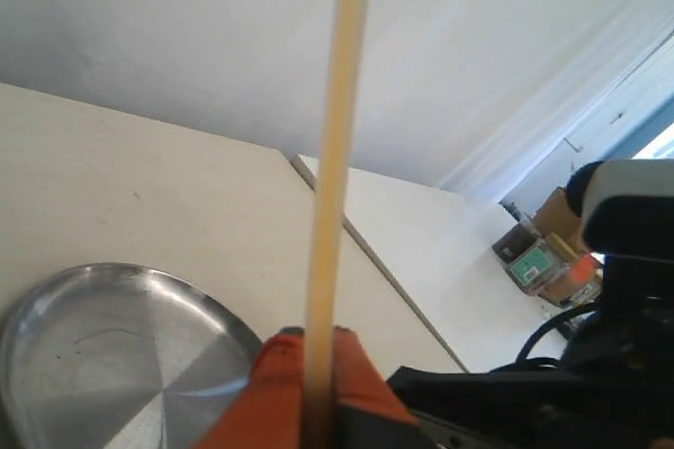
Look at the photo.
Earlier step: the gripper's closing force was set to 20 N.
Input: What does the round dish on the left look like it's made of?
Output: Shiny metal, perhaps stainless steel
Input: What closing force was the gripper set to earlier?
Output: The gripper's closing force was set to 20 N.
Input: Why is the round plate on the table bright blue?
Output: The round plate isn't blue; it's a shiny silver-grey.
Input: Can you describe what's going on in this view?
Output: A shiny round plate sits on a pale tabletop beside a plain, light-coloured wall. A thin yellowish stick rises through the middle of the view in front of orange gripper fingers, with black equipment at the lower right. Some boxes and other clutter sit in the background on the right.
Input: how much left or right till im lined up with the plate @ column 89, row 347
Use a full sentence.
Output: The off-center distance of the plate @ column 89, row 347 from the gripper centerline is 177 mm to the left.
